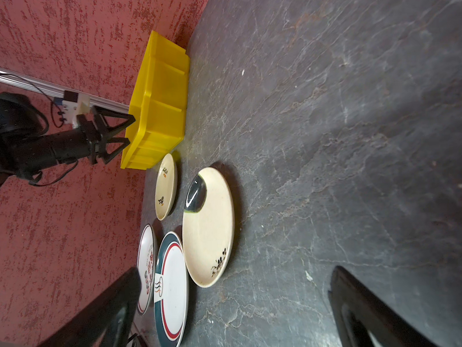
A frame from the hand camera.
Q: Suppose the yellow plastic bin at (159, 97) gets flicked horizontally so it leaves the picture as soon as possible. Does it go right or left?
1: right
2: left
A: 2
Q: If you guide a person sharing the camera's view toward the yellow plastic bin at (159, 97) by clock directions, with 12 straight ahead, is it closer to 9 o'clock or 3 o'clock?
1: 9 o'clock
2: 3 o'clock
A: 1
